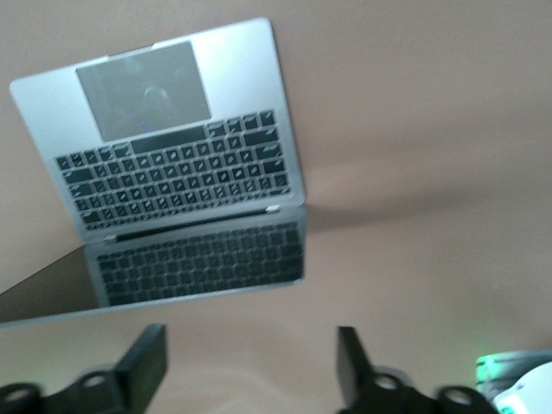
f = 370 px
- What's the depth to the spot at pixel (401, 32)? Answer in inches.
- 14.9 inches
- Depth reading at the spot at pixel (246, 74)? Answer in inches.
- 15.6 inches
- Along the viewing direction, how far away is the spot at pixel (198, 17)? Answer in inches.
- 15.1 inches
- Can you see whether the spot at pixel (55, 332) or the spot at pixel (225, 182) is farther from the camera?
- The spot at pixel (55, 332)
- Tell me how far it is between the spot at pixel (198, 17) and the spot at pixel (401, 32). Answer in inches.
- 8.4 inches
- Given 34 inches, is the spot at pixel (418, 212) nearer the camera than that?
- Yes
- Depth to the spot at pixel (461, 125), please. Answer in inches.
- 16.2 inches
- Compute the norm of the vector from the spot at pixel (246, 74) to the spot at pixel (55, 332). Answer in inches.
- 19.2 inches
